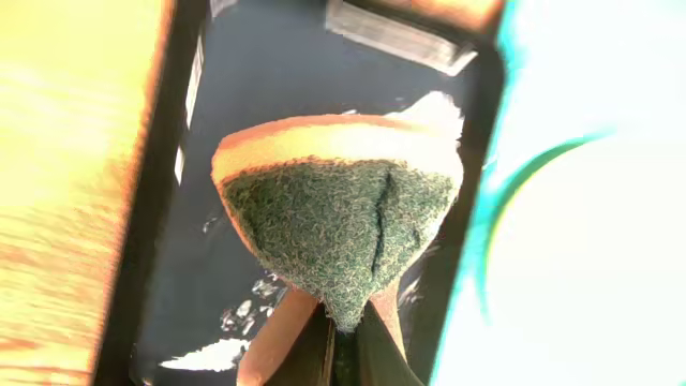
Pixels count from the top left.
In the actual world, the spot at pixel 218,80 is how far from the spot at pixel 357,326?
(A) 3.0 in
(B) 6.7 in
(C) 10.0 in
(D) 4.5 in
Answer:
B
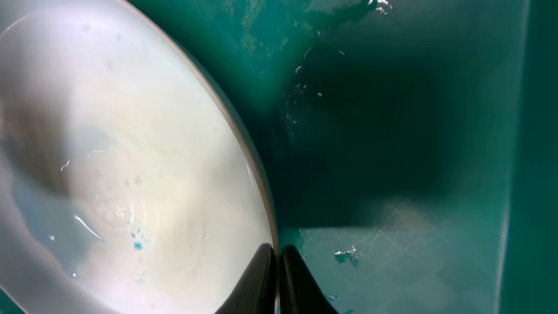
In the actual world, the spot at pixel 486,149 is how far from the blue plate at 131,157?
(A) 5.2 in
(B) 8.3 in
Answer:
A
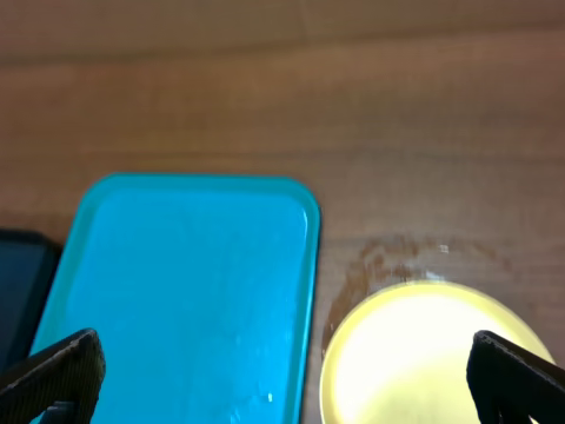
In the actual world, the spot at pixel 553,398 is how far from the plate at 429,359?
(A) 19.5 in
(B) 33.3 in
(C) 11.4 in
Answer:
C
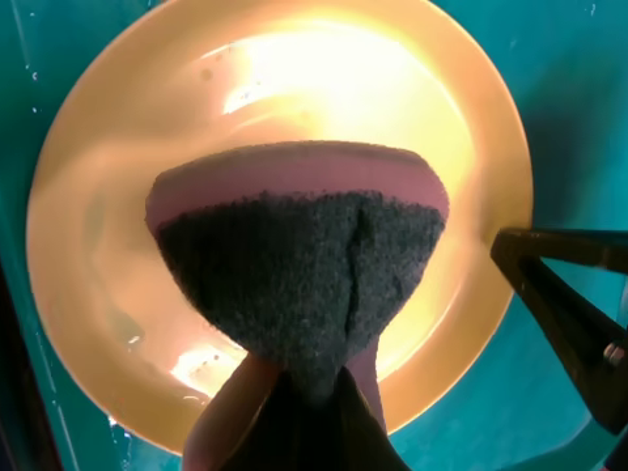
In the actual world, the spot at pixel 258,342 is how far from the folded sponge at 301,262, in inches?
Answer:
0.7 in
